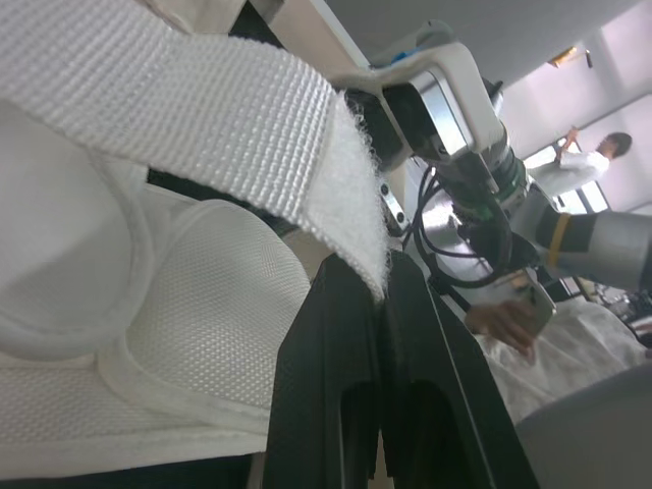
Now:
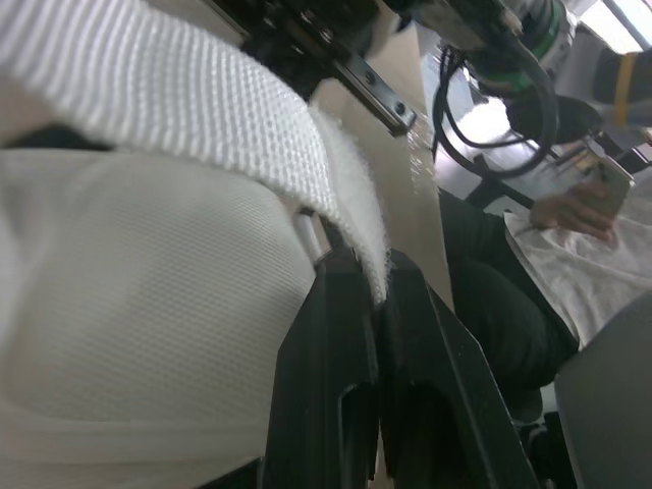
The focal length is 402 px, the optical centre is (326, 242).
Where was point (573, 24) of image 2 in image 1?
[528, 182]
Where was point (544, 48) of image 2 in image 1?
[506, 194]
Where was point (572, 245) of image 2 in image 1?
[497, 353]
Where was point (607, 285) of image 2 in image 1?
[521, 398]
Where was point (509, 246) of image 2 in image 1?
hidden
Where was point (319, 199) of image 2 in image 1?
[369, 282]
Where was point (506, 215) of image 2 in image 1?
hidden
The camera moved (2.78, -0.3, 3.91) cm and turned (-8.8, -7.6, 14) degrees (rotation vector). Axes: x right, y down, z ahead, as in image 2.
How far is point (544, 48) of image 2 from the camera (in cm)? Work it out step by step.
In image 1: (506, 194)
Lens distortion: small
Without the rotation = (506, 194) rotated by (8.8, 7.6, -14) degrees = (556, 70)
Shift in y = 70 - 48 = 22 px
Pixels from centre = 70 - 242 = -172 px
Depth = (focal length * move down - pixels from centre * move ahead) / shift = (402 * (-0.3) - (-172) * 3.91) / 22 = (-120.6 - (-672.52)) / 22 = 551.92 / 22 = 25.1 cm
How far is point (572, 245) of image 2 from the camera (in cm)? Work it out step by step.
In image 1: (497, 353)
Lens distortion: small
Without the rotation = (497, 353) rotated by (8.8, 7.6, -14) degrees = (575, 242)
Shift in x = 575 - 572 = 3 px, too small to triangulate
Depth by eye: about 77.6 cm
